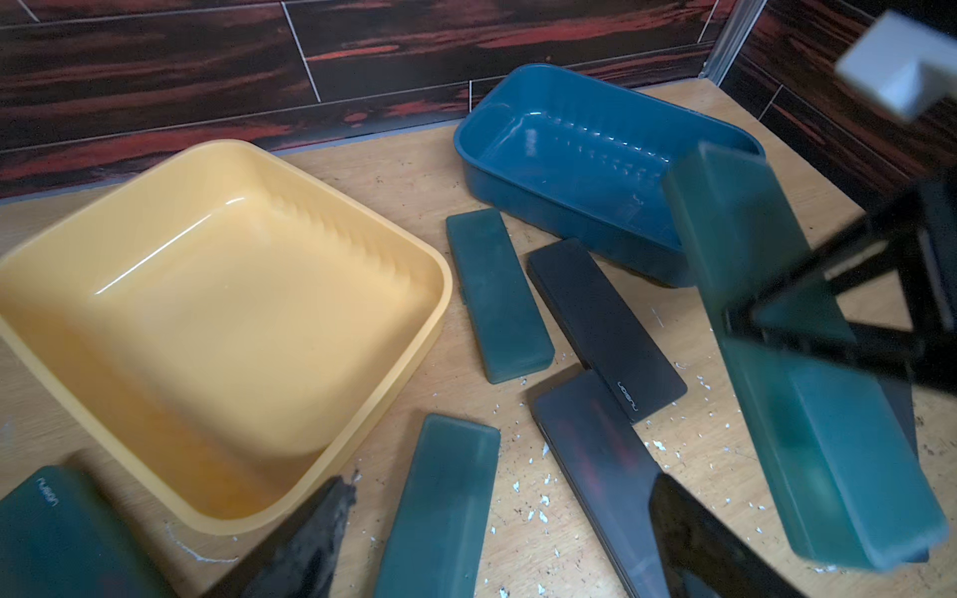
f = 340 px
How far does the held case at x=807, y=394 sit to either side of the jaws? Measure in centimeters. right 13.3
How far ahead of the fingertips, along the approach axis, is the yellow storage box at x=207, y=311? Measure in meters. 0.234
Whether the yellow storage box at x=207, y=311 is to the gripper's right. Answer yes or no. no
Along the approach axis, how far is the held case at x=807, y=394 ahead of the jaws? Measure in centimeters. 4.7
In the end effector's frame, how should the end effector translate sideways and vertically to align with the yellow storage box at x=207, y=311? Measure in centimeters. left 28.5 and down 7.1
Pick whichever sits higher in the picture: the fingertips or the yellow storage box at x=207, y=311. the yellow storage box at x=207, y=311
